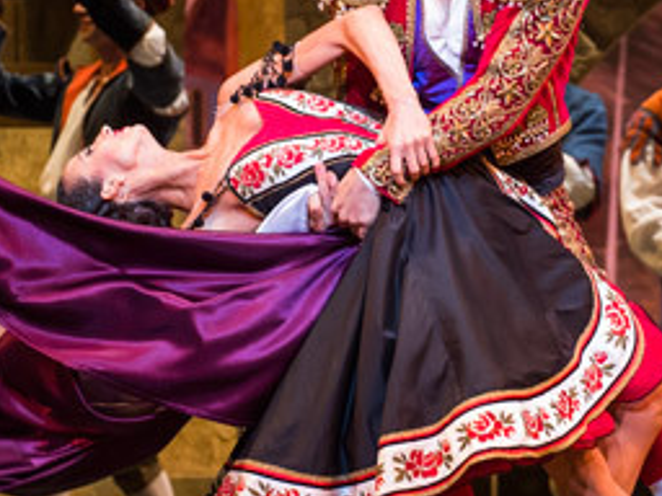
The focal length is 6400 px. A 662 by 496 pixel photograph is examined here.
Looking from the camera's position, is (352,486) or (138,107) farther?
(138,107)

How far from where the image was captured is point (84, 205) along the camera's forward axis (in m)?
12.8

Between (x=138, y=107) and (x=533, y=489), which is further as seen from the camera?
(x=533, y=489)

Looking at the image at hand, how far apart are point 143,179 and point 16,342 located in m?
0.36

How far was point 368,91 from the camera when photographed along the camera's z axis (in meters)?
11.4

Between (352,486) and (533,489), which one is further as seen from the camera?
(533,489)

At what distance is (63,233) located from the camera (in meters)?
11.0

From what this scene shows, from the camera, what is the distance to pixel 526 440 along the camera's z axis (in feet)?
34.5

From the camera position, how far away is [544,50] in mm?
11058

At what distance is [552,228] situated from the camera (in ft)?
36.3

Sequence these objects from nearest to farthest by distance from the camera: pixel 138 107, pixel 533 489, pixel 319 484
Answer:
pixel 319 484 → pixel 138 107 → pixel 533 489

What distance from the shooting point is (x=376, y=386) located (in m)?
10.6

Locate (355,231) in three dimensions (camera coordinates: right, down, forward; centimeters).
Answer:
(4, -3, 1090)

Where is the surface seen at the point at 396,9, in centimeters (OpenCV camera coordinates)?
(12, -42, 1123)

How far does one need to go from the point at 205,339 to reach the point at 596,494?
0.72m

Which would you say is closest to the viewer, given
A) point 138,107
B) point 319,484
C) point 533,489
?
point 319,484

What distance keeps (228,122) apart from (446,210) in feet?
1.84

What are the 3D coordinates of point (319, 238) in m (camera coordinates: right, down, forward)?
(-0.02, -0.02, 10.92)

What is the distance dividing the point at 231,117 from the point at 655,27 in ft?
40.3

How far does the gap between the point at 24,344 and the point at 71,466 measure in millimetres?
338

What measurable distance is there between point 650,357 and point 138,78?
5830 mm

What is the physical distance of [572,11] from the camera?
11.2 metres

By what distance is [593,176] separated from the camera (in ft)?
58.9
